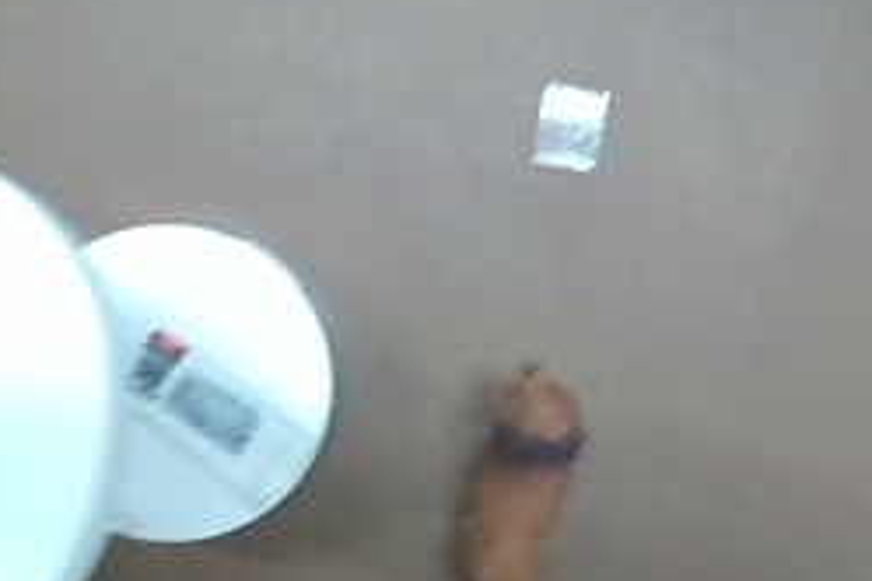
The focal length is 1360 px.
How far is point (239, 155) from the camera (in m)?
0.517
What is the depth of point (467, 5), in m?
0.511
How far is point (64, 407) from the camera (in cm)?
27.7
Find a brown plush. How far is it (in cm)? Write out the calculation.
Position in the image: (523, 477)
Opposite edges: (470, 506), (556, 525)
Size in pixels = sqrt((556 - 470)^2 + (525 - 506)^2) = 88 px
True size ≈ 3.2 cm
Distance from the camera = focal length * true size / size in pixels = 1360 * 3.2 / 88 = 49.5 cm
